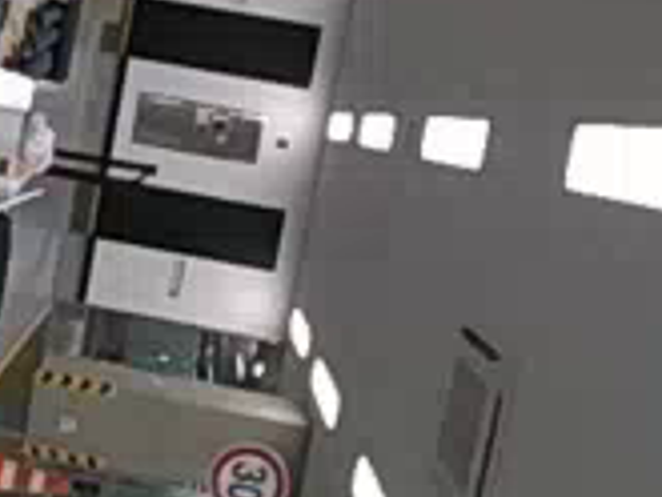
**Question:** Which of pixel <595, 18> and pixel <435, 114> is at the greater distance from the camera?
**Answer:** pixel <435, 114>

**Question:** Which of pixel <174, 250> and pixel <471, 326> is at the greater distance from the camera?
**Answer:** pixel <174, 250>

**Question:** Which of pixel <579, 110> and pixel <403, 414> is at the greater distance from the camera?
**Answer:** pixel <403, 414>

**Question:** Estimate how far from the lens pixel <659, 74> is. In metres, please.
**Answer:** roughly 3.41 m

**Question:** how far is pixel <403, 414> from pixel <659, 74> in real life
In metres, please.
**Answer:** roughly 2.91 m

